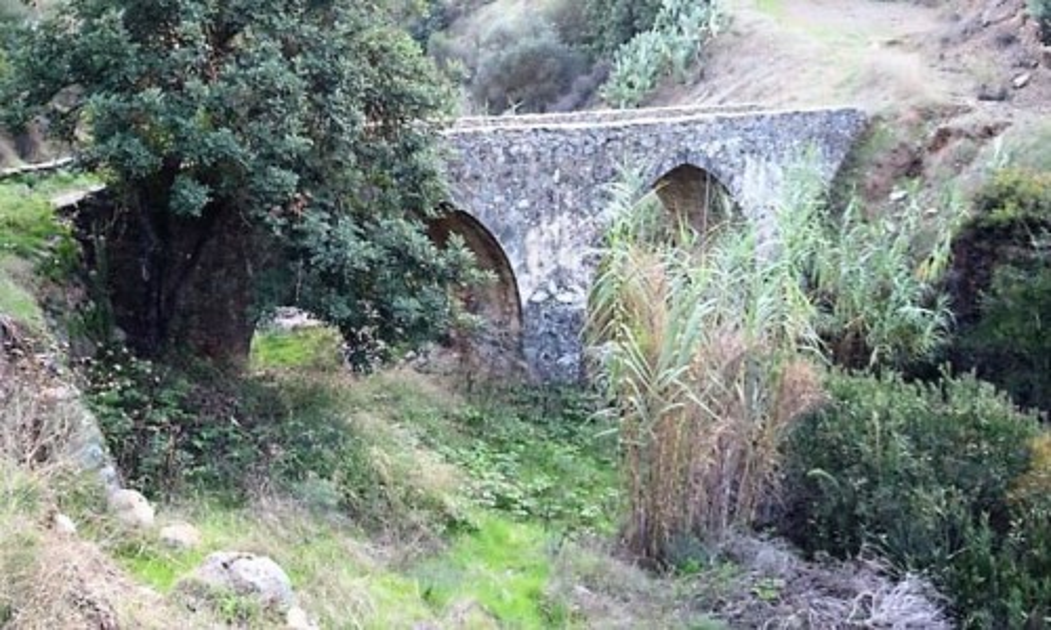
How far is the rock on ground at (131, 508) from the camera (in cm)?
672.3
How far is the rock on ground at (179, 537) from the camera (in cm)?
667.6
